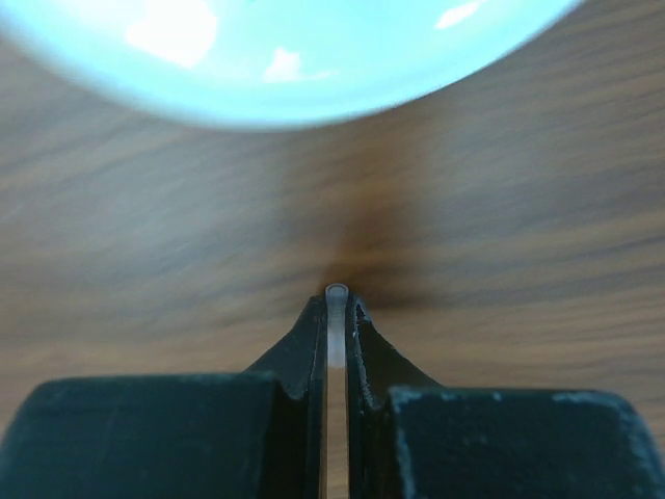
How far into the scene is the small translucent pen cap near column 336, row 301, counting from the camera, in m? ~0.146 m
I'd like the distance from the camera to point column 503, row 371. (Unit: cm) ~16.6 cm
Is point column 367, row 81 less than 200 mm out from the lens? Yes
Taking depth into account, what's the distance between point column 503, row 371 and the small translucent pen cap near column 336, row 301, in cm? ~7.7 cm
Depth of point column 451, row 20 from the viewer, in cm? ~9.8 cm
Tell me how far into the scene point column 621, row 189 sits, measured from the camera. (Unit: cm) ~12.7 cm
